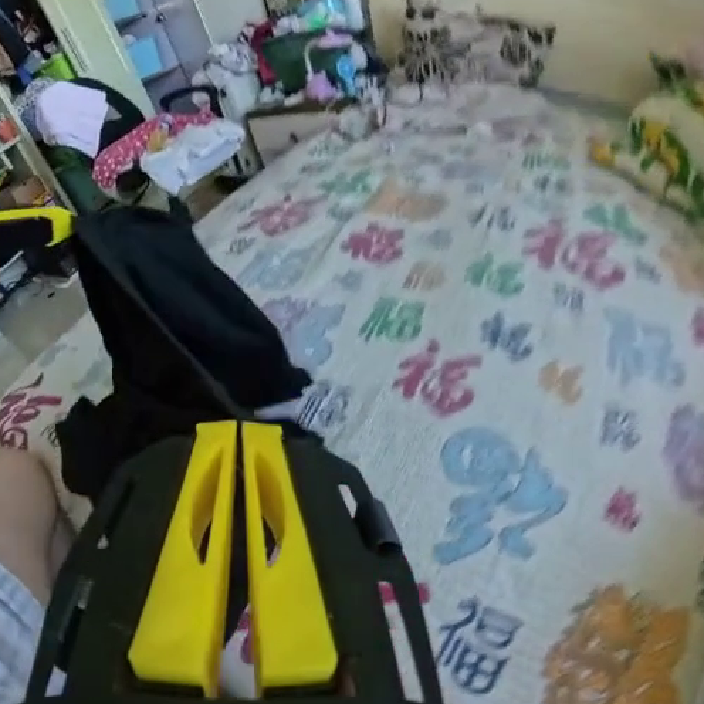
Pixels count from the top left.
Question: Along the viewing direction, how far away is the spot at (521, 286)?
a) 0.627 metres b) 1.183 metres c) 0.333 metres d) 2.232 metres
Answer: a)

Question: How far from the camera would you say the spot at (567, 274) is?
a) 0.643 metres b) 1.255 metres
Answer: a)

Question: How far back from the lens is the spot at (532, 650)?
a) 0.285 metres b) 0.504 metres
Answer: a)

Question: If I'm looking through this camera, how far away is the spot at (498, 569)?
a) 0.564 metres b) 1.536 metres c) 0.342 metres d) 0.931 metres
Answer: c)

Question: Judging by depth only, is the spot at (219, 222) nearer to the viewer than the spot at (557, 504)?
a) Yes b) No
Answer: b)

